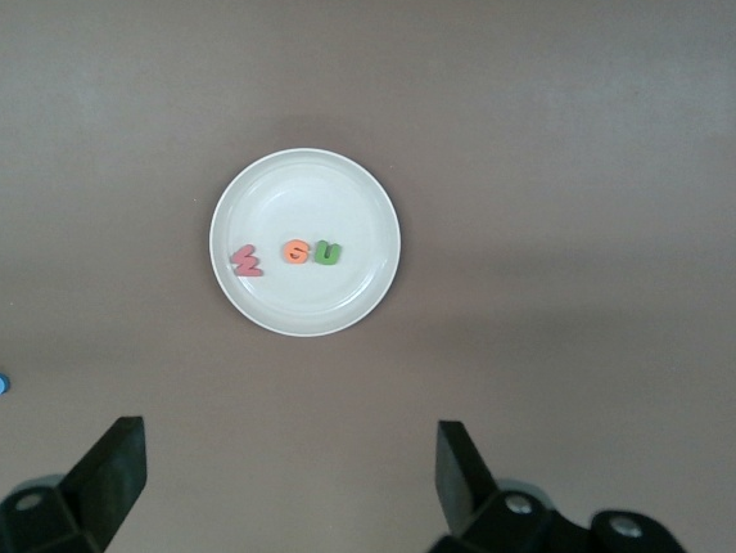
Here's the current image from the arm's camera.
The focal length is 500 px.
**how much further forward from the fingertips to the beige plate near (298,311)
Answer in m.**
about 0.381 metres

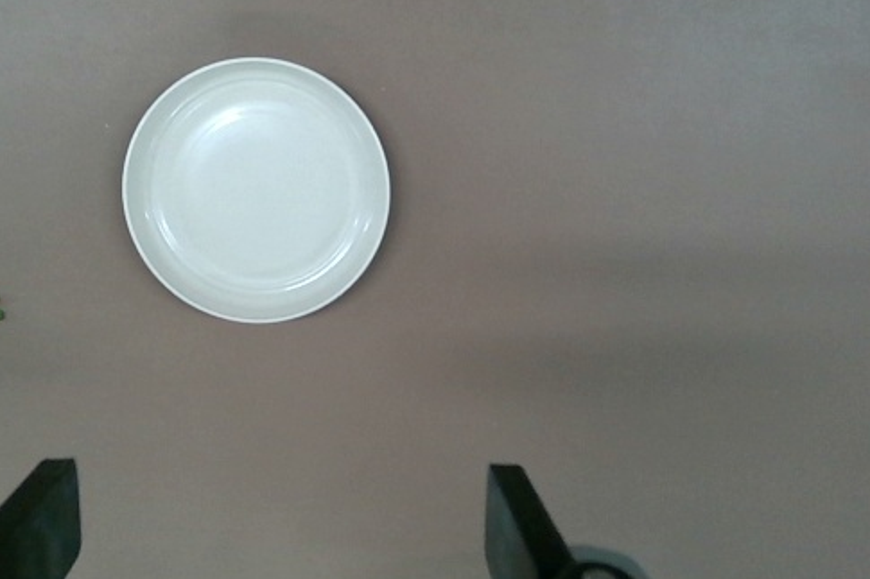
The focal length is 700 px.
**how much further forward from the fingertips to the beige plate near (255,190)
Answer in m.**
about 0.380 metres

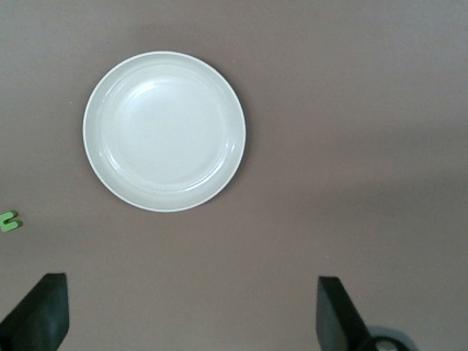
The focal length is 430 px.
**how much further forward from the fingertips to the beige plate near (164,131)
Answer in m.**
about 0.380 metres

